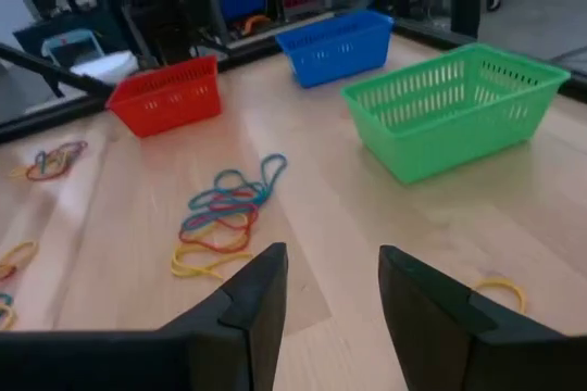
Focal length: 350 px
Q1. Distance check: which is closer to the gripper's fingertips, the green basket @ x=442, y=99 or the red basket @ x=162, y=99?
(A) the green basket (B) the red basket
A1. A

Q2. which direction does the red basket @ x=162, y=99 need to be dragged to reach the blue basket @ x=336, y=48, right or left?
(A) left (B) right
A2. B

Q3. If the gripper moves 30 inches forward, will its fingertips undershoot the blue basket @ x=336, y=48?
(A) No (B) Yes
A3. A

